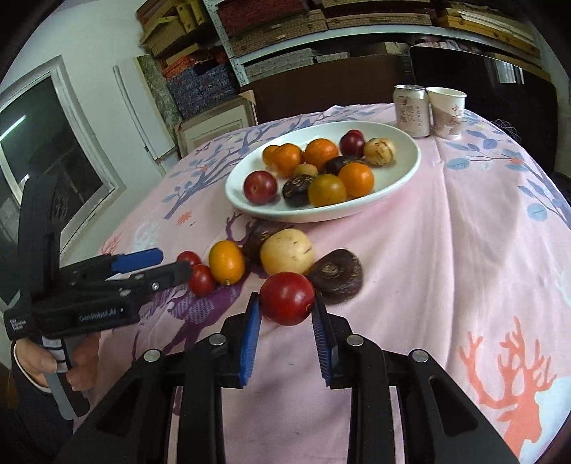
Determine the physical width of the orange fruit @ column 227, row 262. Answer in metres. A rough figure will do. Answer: 0.03 metres.
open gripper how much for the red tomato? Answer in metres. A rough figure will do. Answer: 0.03 metres.
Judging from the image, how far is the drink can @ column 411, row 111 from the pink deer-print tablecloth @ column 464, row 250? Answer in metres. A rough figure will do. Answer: 0.26 metres.
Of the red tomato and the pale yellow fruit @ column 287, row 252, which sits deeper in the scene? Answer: The pale yellow fruit.
